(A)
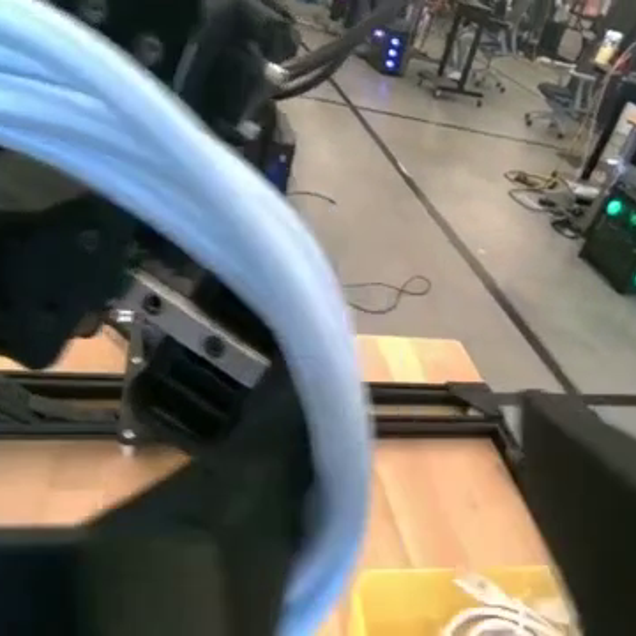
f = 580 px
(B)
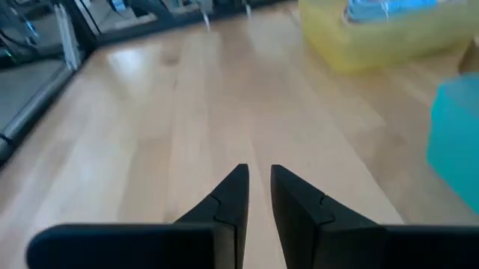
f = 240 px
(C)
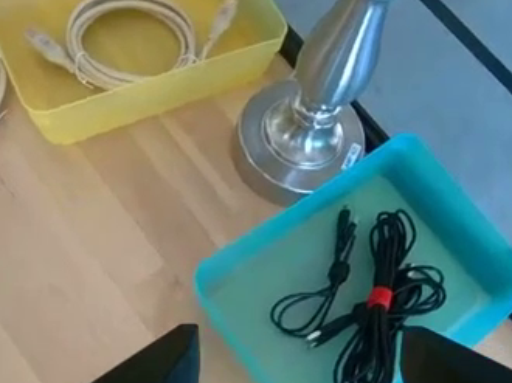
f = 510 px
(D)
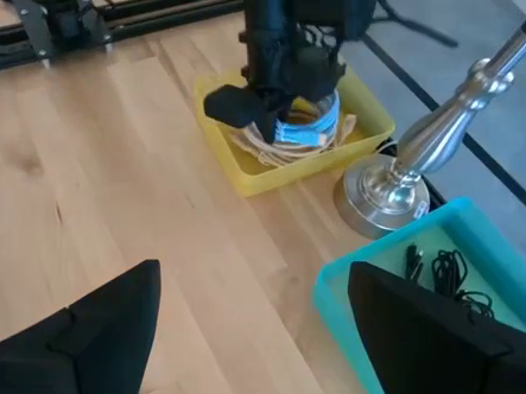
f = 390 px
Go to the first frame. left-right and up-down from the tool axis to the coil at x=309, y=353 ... left 1.9 cm, up 2.1 cm
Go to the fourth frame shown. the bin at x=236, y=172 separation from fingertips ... 42.3 cm
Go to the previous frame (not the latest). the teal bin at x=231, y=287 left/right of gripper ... left
